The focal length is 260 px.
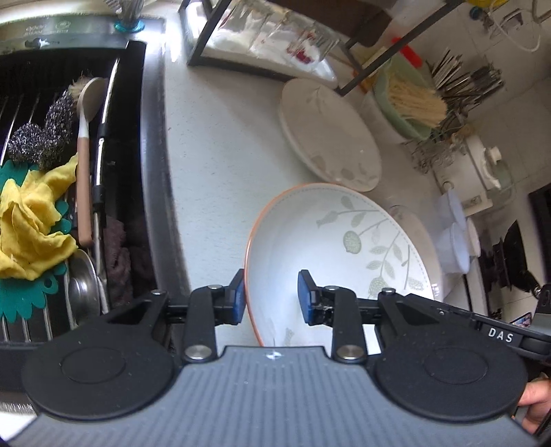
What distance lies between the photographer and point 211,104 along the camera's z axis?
0.27 meters

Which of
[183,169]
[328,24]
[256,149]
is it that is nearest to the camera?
[183,169]

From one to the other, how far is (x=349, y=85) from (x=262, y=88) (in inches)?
7.44

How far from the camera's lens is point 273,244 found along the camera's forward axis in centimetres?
18.1

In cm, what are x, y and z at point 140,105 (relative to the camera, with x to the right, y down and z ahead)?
(-13.8, -11.5, 22.2)

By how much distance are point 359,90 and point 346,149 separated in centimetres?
25.2

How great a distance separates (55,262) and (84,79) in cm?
21.7

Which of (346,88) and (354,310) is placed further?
(346,88)

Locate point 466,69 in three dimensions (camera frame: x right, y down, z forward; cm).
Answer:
(66.6, -51.3, 60.0)

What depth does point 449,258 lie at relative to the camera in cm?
45.6

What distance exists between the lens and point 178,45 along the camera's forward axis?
27.7cm

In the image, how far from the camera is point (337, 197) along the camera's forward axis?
0.696 feet

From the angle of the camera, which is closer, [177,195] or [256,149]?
[177,195]

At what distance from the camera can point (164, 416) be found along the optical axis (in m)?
0.04

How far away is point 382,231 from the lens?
0.22 meters

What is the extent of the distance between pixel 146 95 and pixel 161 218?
5.47 inches

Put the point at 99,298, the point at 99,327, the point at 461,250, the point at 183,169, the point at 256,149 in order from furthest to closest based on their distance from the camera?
the point at 461,250, the point at 256,149, the point at 183,169, the point at 99,298, the point at 99,327

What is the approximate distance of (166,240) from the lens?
194 millimetres

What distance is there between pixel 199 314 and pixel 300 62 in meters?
0.44

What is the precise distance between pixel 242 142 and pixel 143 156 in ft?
0.36

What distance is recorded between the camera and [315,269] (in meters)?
0.21

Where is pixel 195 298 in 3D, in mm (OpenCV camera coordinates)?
(-30, 31, 92)

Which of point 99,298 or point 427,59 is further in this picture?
point 427,59
